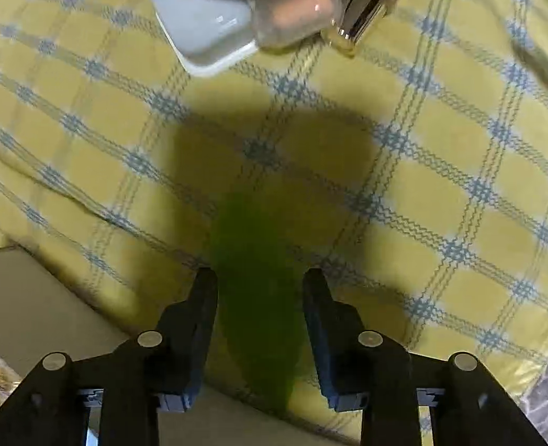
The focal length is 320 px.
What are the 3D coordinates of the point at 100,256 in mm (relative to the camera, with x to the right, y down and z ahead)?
(-79, 16, 132)

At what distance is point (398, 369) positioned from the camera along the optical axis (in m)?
0.069

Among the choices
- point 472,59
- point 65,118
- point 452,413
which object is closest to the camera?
point 452,413

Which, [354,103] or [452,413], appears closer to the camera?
[452,413]

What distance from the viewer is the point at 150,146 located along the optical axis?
0.406 feet

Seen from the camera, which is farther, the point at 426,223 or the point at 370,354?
the point at 426,223

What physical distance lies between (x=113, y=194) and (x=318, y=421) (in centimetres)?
14.2

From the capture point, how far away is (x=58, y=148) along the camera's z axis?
0.418 feet

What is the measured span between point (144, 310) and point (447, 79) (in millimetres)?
164

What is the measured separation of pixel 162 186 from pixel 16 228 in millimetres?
99

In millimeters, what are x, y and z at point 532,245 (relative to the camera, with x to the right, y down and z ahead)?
(119, 13, 113)

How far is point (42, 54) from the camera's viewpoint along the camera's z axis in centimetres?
12.2

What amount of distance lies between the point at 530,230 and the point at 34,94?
253mm

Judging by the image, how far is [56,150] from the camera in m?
0.128

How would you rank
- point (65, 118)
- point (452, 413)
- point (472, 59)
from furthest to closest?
1. point (65, 118)
2. point (472, 59)
3. point (452, 413)

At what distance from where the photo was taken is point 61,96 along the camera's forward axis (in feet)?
0.408

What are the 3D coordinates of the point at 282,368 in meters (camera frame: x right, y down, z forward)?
(0.004, 0.063, 0.130)

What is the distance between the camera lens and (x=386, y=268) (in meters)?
0.122

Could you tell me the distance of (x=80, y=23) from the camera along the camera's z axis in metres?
0.118

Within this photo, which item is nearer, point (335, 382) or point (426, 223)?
point (335, 382)

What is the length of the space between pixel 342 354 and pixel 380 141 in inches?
3.06

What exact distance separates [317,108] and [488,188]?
7.9 centimetres

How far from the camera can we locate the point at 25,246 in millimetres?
137
